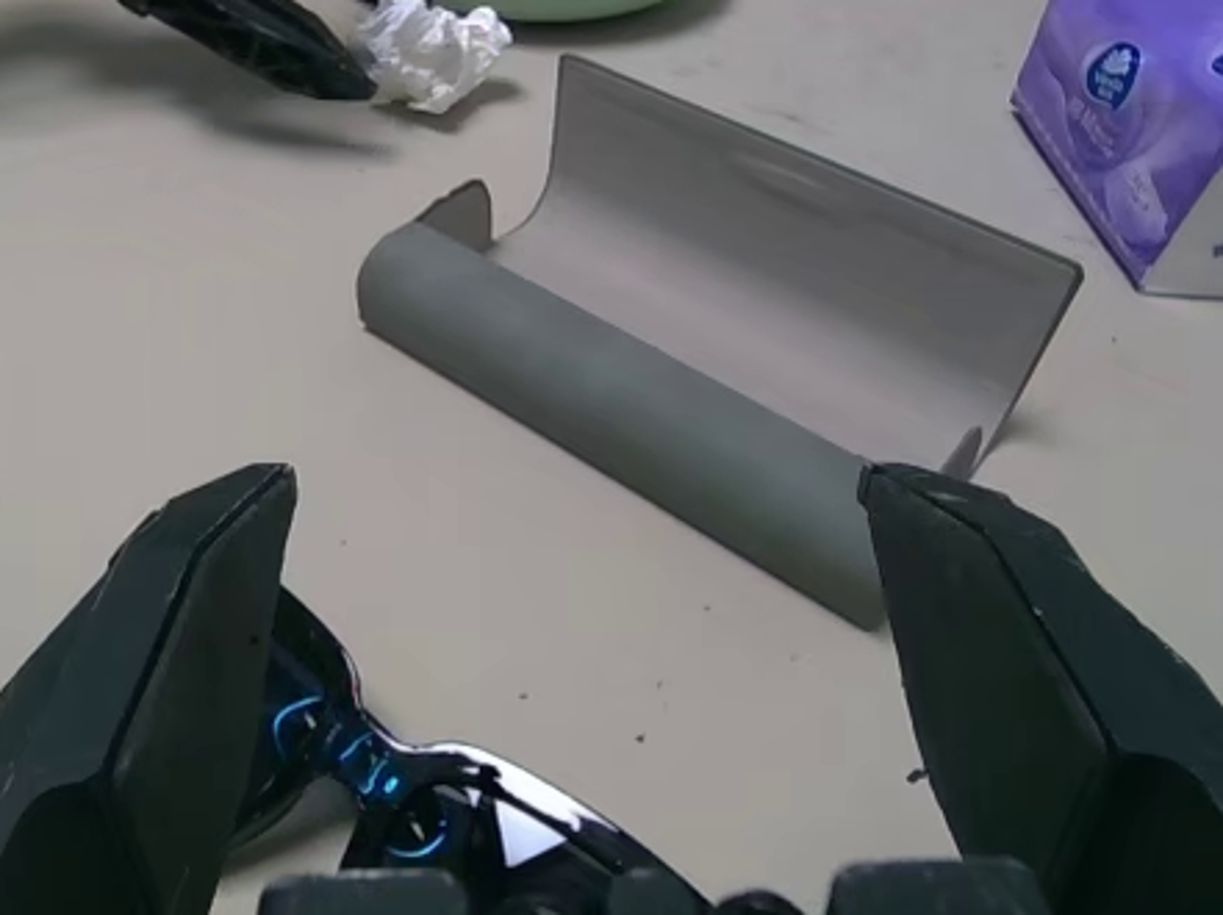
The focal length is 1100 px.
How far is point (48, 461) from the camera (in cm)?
25.0
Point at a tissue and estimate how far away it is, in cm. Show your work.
Location: (428, 56)
Endpoints: (421, 112), (437, 10)
Apparent span = √((437 - 421)² + (112 - 10)²) = 103 px
Physical span ≈ 3.4 cm
Distance from the camera = focal length × physical span / apparent span = 1100 × 3.4 / 103 = 36.3 cm
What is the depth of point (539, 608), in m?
0.231
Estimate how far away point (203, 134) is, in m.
0.363
